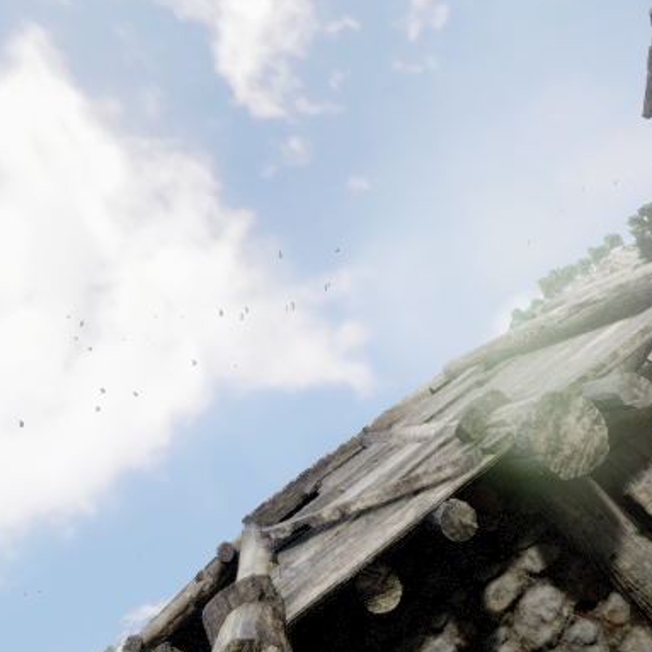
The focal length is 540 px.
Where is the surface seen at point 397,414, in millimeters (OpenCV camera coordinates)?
(1294, 1563, 9936)

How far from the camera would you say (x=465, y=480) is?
12.7 ft

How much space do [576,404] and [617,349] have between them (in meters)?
0.80

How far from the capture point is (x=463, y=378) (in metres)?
8.58

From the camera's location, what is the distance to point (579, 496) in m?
4.08

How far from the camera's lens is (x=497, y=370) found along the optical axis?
7.46 meters

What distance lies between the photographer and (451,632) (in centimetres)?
387

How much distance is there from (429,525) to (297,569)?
137 centimetres

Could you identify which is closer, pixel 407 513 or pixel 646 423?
pixel 407 513

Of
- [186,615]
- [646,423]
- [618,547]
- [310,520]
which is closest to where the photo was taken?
[618,547]

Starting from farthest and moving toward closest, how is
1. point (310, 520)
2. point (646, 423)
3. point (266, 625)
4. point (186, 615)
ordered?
point (186, 615)
point (310, 520)
point (646, 423)
point (266, 625)

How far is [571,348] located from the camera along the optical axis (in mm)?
5862

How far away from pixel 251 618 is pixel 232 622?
0.43 feet

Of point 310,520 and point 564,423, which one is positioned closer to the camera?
point 564,423

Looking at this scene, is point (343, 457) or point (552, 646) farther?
point (343, 457)

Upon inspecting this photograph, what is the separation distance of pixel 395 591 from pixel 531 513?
1.25m

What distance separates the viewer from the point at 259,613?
12.5ft

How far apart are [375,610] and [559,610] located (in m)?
1.27

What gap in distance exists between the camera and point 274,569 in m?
5.28

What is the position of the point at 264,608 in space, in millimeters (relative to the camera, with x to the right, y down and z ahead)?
(-429, 1977, 3979)

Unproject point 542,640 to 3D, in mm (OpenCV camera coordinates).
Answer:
(1430, 2065, 3749)

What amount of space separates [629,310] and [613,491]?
74.3 inches

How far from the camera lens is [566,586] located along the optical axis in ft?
12.8
